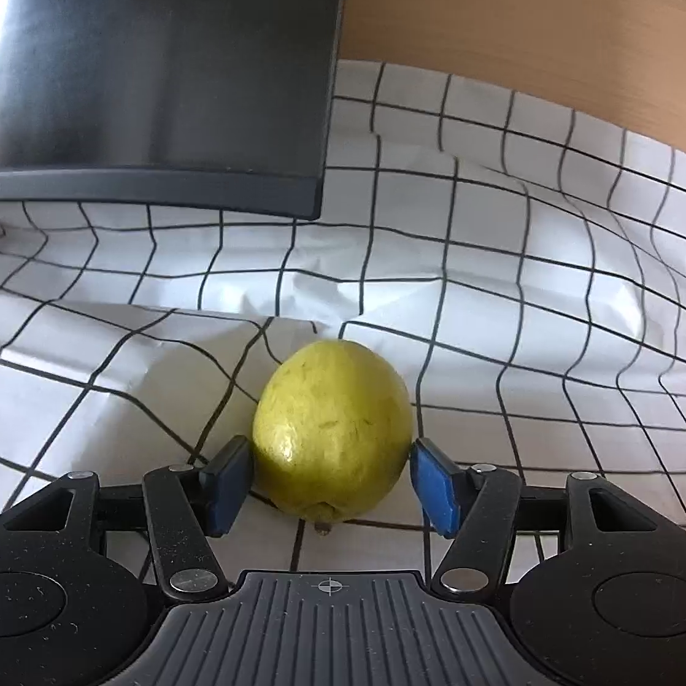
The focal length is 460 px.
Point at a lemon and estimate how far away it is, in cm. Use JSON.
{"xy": [332, 425], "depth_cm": 13.1}
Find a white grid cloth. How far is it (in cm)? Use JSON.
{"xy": [557, 278], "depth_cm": 25.1}
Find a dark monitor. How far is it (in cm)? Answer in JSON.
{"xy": [11, 65], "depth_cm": 16.1}
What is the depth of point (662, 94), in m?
0.240
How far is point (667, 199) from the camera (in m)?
0.273
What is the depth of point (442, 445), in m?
0.203
